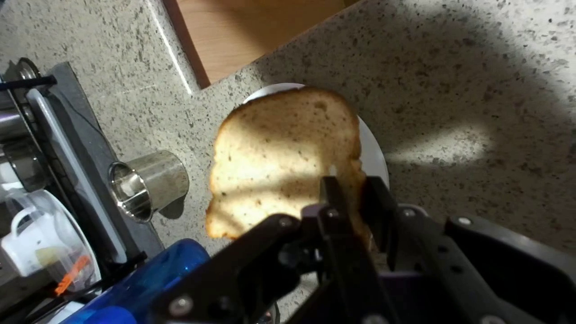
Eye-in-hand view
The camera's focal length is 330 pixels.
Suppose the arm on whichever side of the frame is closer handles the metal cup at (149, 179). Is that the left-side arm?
yes
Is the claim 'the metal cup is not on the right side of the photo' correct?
yes
